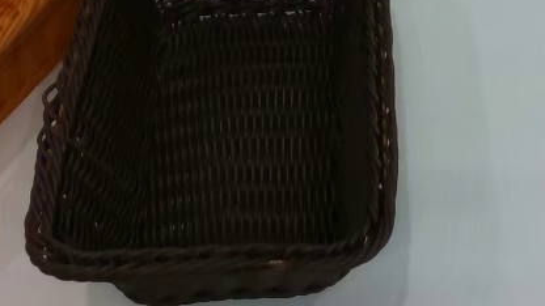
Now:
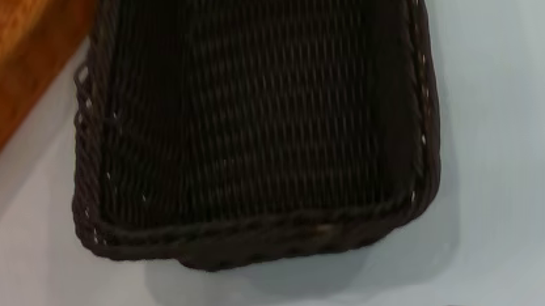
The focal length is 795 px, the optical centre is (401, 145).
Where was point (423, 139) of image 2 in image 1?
[381, 186]
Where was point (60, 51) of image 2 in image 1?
[28, 76]
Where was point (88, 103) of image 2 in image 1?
[53, 124]
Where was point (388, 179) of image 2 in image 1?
[342, 227]
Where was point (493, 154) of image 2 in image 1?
[446, 212]
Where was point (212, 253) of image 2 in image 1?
[160, 283]
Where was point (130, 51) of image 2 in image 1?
[100, 79]
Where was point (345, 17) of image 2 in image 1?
[314, 70]
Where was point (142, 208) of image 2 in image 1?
[93, 233]
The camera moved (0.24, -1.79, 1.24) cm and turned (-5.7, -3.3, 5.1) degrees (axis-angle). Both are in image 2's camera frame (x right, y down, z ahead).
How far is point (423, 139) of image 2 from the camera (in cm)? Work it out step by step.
Match in image 1: (381, 186)
Lens distortion: small
With the camera's turn undone = (381, 186) rotated by (5.7, 3.3, -5.1) degrees = (427, 107)
Shift in y = 107 − 139 = -32 px
Pixels from centre = 107 − 145 = -38 px
Depth = (focal length × move down − pixels from centre × move ahead) ÷ shift = (795 × (-1.79) − (-38) × 1.24) ÷ (-32) = (-1423.05 − (-47.12)) ÷ (-32) = -1375.93 ÷ (-32) = 43.0 cm
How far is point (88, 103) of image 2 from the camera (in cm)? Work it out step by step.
Match in image 1: (53, 124)
Lens distortion: small
With the camera's turn undone = (53, 124) rotated by (5.7, 3.3, -5.1) degrees = (101, 74)
Shift in y = 74 − 103 = -29 px
Pixels from centre = 74 − 145 = -71 px
Depth = (focal length × move down − pixels from centre × move ahead) ÷ shift = (795 × (-1.79) − (-71) × 1.24) ÷ (-29) = (-1423.05 − (-88.04)) ÷ (-29) = -1335.01 ÷ (-29) = 46.0 cm
